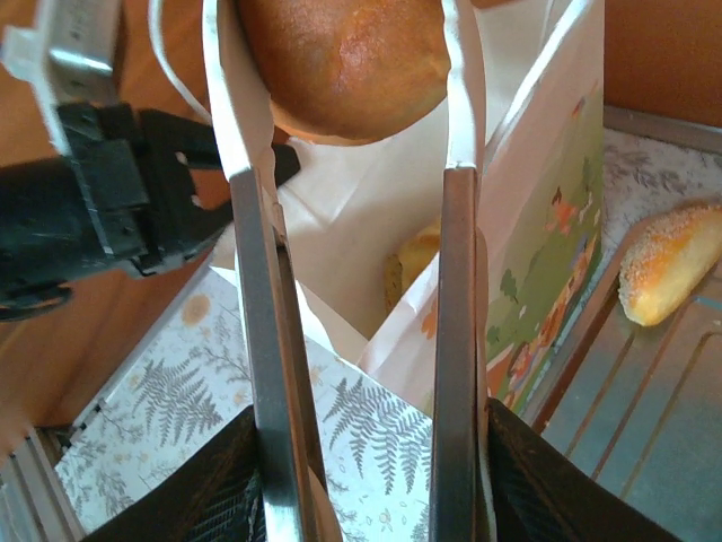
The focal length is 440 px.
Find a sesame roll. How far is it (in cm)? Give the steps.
Location: (671, 271)
Edges: (642, 234), (699, 281)
Size in pixels = √((699 − 642)² + (281 − 234)²) = 74 px
True size ≈ 5.3 cm
Distance from the camera = focal length × true size ÷ size in pixels = 440 × 5.3 ÷ 74 = 31.5 cm
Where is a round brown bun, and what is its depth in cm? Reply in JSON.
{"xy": [339, 57], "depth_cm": 12.2}
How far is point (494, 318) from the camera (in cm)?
25.0
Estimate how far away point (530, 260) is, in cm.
26.1
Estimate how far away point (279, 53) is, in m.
0.122
